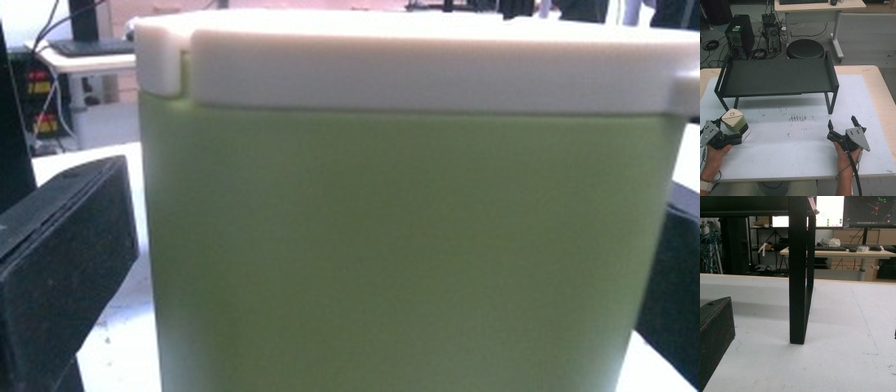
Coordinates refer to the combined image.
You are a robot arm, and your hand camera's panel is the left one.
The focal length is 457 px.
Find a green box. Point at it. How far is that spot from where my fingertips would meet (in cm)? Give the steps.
Where the fingertips would meet: pixel (343, 171), depth ≈ 11.4 cm
Green box: pixel (405, 246), depth ≈ 4.4 cm
Forward = object depth - fingertip depth = 4.4 - 11.4 = -7.0 cm
Right of the fingertips ≈ 0.0 cm
Down from the fingertips ≈ 0.3 cm
Distance = sqrt(forward^2 + right^2 + down^2) = sqrt((-7.0)^2 + 0.0^2 + 0.3^2) = 7.0 cm
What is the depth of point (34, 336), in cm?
6.0
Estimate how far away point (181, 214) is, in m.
0.05
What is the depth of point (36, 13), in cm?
236.2
